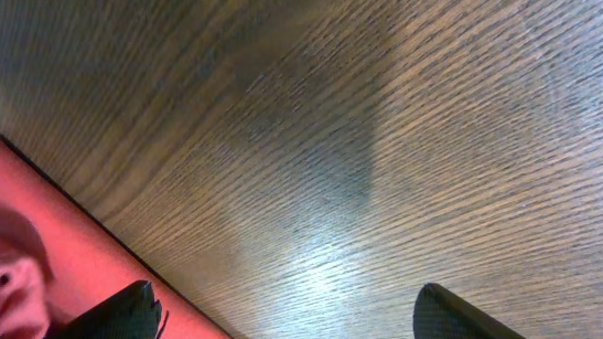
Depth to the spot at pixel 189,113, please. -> 12.7 centimetres.
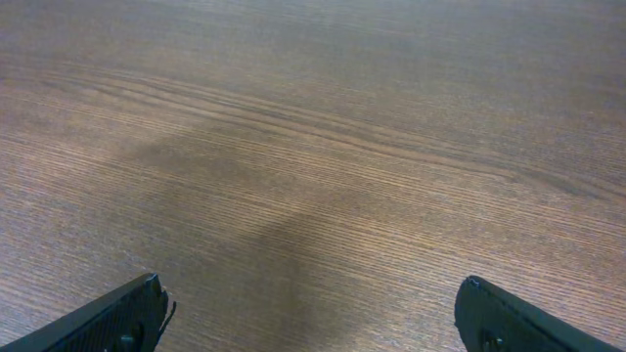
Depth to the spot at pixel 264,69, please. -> 31.6 centimetres.
